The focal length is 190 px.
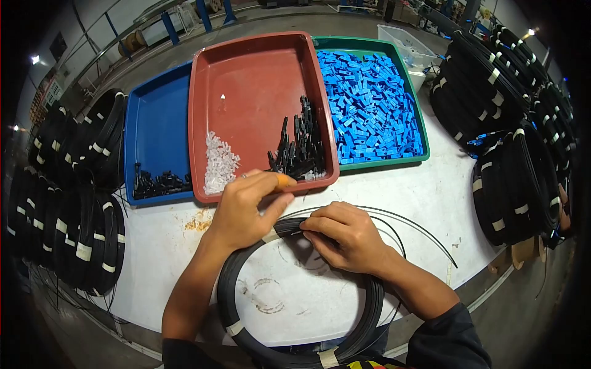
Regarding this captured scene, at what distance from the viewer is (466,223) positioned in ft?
0.97

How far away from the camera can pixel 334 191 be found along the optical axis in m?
0.35

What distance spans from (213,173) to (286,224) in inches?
7.10

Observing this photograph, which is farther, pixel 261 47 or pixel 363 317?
pixel 261 47

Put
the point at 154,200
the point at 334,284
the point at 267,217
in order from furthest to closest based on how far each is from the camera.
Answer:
the point at 154,200
the point at 334,284
the point at 267,217

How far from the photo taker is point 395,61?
34.9 centimetres

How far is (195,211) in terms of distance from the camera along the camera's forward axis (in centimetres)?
34.8

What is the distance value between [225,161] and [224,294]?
247 millimetres

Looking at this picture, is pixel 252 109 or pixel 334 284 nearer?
pixel 334 284

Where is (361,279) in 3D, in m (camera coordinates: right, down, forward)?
(0.117, 0.160, 0.283)

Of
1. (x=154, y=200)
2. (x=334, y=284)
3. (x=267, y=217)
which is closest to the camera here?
(x=267, y=217)

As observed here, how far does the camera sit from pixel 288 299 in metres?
0.28

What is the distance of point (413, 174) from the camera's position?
0.35 m

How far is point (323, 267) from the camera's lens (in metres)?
0.30

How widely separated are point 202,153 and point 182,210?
13.0 cm

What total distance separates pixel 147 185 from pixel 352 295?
1.615 feet

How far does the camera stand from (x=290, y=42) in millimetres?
334

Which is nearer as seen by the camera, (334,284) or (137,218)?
(334,284)

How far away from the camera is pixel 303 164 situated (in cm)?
35.2

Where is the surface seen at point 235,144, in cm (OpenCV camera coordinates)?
(-11.7, -8.5, 36.3)

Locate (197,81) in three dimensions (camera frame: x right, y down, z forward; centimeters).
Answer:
(-20.4, -22.1, 31.7)

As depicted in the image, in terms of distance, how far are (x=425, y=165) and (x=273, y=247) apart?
1.236ft

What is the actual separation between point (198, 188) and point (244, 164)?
0.10 metres
